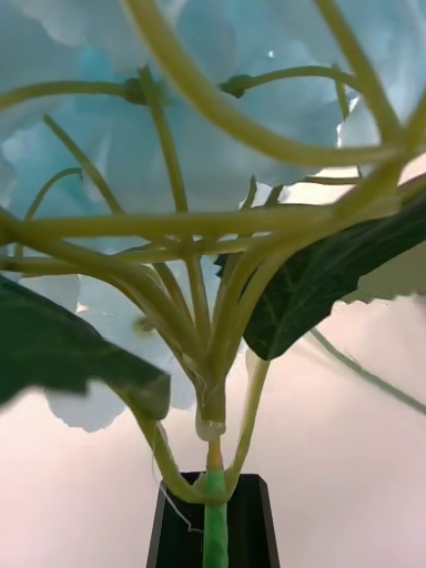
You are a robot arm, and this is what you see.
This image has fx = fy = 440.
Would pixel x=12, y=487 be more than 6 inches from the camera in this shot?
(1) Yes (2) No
(1) Yes
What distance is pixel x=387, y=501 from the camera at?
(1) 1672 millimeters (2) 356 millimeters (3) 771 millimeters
(2) 356 millimeters
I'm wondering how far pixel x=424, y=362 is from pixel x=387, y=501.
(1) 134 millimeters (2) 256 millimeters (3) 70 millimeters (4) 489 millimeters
(1) 134 millimeters
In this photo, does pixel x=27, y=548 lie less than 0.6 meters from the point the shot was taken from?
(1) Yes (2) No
(1) Yes
